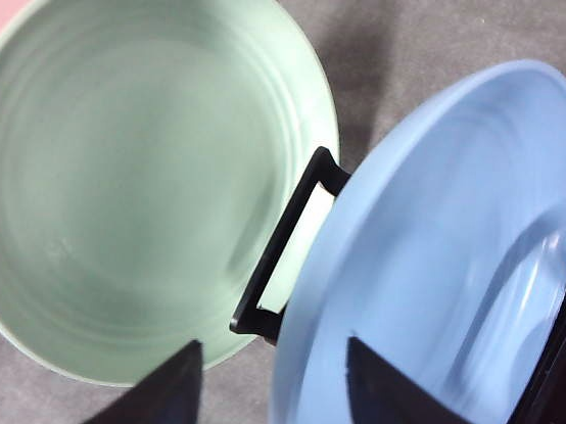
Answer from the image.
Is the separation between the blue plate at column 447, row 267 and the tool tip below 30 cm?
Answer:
Yes.
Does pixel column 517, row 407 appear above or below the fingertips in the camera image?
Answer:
Below.
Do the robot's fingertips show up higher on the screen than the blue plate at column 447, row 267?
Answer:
No.
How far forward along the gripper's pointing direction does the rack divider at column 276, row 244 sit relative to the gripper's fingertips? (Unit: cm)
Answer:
11.1 cm.
